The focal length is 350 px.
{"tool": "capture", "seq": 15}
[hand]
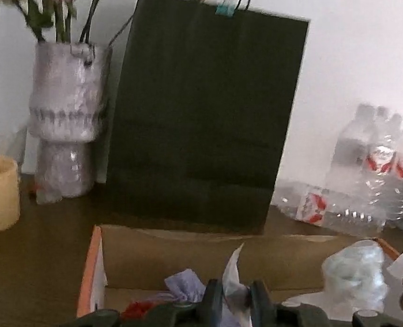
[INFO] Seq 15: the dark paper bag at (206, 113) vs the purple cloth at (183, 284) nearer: the purple cloth
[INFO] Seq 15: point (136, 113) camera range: 49.9 centimeters
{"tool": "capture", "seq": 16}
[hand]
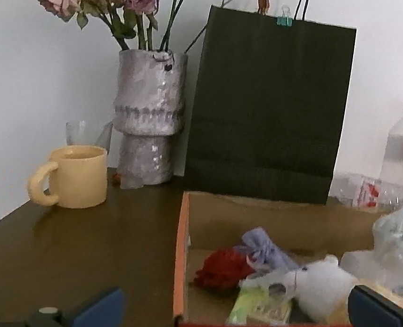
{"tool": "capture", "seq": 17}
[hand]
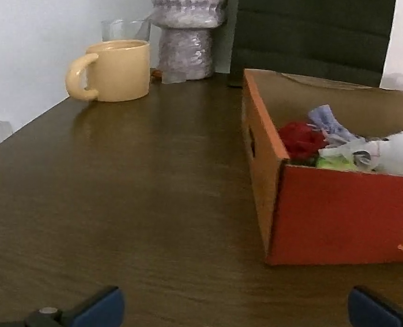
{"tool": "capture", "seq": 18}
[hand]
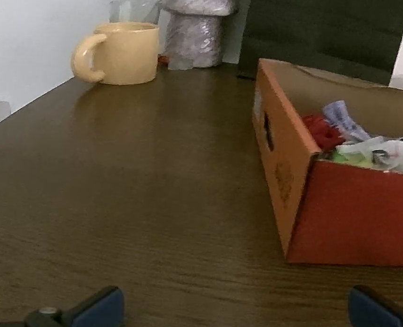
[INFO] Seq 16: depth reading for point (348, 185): 62.5 centimeters
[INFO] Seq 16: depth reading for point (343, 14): 61.9 centimeters
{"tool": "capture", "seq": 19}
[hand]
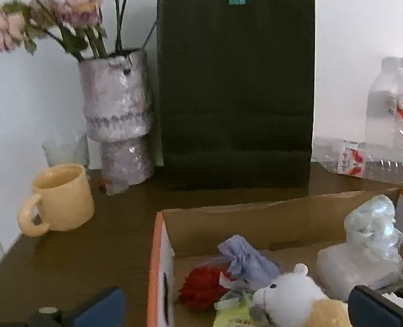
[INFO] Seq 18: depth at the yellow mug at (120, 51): 44.9 centimeters
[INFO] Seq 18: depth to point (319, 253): 18.8 centimeters
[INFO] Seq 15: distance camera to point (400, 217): 63.1 centimeters
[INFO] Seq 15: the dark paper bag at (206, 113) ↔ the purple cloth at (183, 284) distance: 27.2 centimeters
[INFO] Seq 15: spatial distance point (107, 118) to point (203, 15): 22.3 centimeters
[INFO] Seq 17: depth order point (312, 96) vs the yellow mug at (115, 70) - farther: the yellow mug at (115, 70)
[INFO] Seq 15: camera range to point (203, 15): 48.2 centimeters
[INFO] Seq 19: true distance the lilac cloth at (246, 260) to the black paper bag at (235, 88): 29.0 centimeters
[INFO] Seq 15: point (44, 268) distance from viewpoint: 35.9 centimeters
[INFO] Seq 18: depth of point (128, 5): 52.7 centimeters
